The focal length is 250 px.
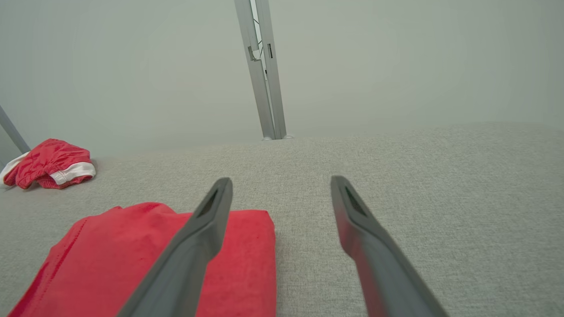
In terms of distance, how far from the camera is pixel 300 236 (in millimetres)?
238

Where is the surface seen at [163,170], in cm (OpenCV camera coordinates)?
(-19.5, 2.0, 39.8)

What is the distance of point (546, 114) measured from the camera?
2.097 feet

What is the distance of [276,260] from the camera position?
0.22 m

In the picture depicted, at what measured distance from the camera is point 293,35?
24.59 inches

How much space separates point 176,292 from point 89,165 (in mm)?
482

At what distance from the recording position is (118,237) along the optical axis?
19.6 centimetres

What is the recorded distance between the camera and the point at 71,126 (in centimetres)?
84.4

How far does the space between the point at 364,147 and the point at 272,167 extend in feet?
0.47

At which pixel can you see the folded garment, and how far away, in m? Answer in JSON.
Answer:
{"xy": [118, 275], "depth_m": 0.177}

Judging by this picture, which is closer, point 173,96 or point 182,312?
point 182,312

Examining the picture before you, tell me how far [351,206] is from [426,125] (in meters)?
0.72

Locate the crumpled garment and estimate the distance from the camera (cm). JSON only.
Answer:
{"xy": [45, 167], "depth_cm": 39.0}

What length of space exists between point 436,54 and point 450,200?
496 mm

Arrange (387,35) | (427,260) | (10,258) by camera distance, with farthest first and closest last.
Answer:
(387,35)
(10,258)
(427,260)

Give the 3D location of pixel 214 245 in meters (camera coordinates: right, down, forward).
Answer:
(-0.023, 0.030, 0.082)

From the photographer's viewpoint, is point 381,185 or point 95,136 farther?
point 95,136

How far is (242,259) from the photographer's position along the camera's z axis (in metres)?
0.18

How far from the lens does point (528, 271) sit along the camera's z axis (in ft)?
0.61
